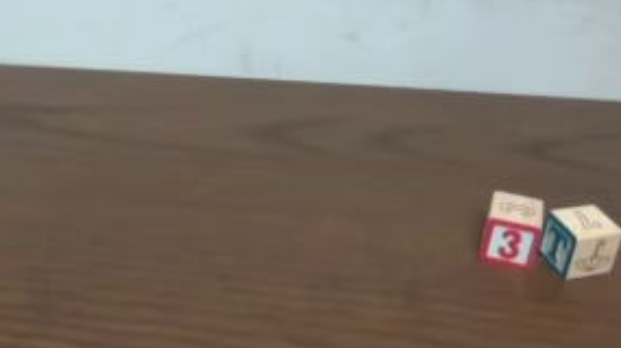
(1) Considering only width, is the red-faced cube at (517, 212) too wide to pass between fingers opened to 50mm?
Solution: no
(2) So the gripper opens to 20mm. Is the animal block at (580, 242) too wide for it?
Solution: yes
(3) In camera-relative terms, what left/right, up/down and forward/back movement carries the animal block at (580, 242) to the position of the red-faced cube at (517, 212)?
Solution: 29mm left, 16mm up and 17mm forward
